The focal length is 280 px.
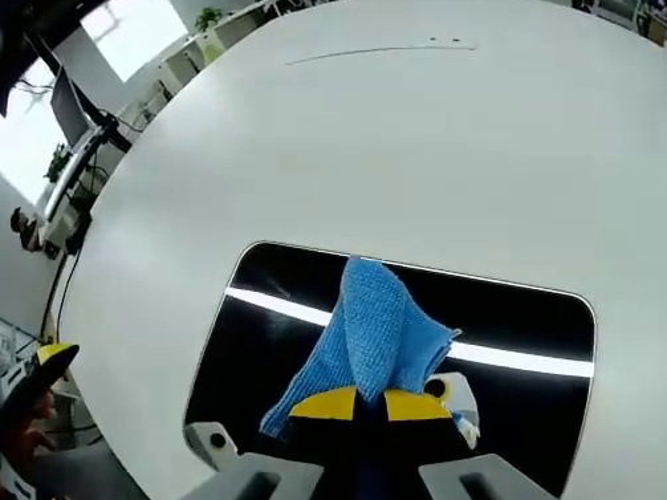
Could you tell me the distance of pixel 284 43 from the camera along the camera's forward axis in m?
0.511

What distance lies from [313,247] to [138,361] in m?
0.199

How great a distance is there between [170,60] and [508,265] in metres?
4.820

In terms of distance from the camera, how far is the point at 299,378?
0.119 m

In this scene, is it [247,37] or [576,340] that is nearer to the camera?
[576,340]

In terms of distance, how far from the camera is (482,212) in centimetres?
15.7

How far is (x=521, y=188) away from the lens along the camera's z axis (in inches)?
6.10

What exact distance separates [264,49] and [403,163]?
58.7 centimetres

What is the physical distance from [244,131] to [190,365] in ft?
0.871

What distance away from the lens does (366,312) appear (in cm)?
11.5

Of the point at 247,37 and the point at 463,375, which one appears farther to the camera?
the point at 247,37

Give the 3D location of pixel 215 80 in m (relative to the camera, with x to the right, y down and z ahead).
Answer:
(-0.287, -0.404, 0.532)

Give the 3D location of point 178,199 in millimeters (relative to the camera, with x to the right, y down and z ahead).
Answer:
(-184, -61, 291)

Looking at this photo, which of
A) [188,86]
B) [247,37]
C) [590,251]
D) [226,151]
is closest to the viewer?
[590,251]

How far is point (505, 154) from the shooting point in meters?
0.173

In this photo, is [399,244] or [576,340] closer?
[576,340]

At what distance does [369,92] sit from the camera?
0.267m

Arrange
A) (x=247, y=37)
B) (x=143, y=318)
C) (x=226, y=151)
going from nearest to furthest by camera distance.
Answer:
(x=143, y=318) → (x=226, y=151) → (x=247, y=37)

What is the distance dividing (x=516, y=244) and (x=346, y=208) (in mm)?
115

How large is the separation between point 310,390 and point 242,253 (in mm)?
120

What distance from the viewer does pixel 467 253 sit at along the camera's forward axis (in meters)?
0.148

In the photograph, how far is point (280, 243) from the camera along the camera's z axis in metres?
0.192

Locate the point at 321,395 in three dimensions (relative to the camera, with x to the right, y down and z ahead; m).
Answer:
(-0.005, 0.056, 0.097)
